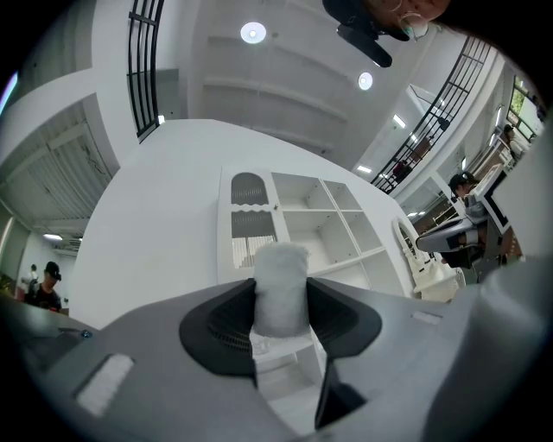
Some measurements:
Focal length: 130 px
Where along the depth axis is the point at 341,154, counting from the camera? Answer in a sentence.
Along the camera's viewing axis, the point at 341,154 is 4529 mm out.

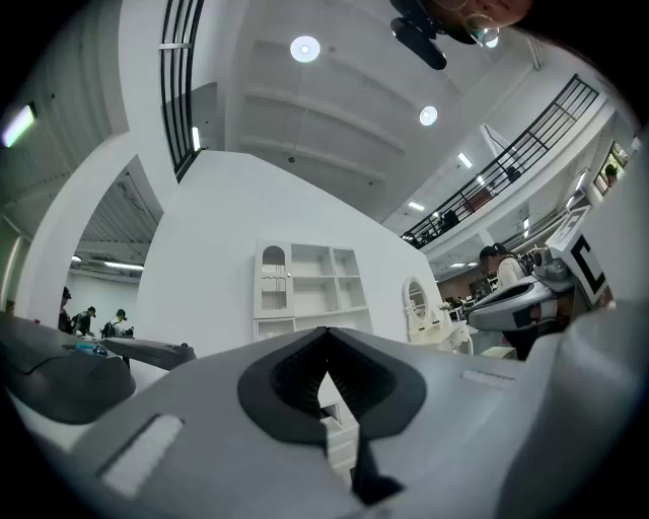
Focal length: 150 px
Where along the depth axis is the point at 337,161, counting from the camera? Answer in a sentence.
Along the camera's viewing axis, the point at 337,161 is 4255 mm out.

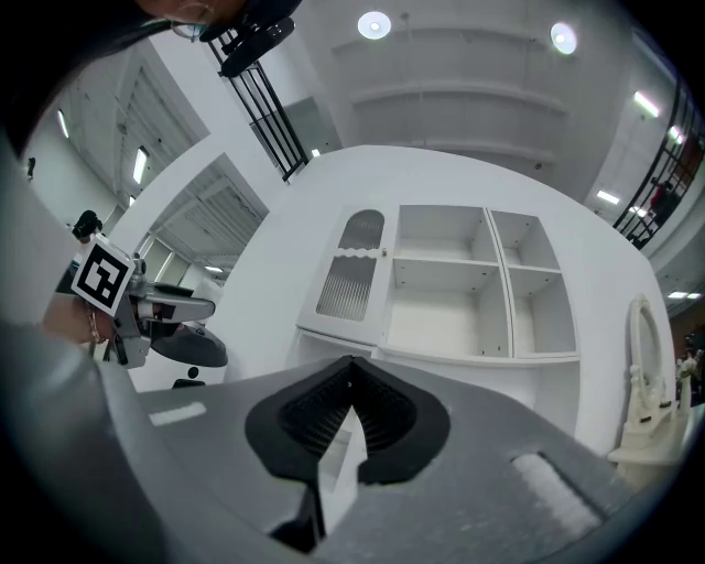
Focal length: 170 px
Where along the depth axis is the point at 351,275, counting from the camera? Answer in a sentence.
Along the camera's viewing axis, the point at 351,275 is 583 mm out.

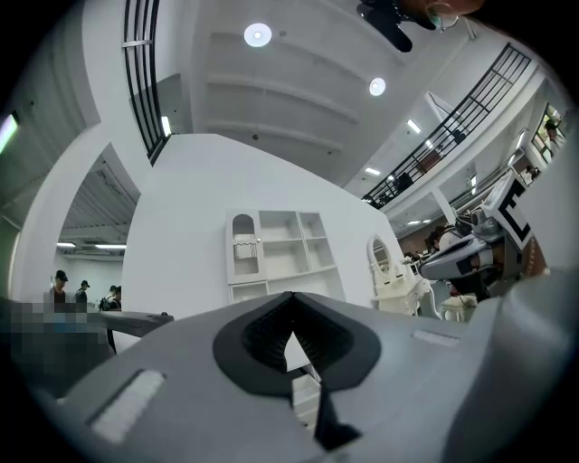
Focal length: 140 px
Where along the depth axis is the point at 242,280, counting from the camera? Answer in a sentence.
Along the camera's viewing axis, the point at 242,280 is 907 mm out.

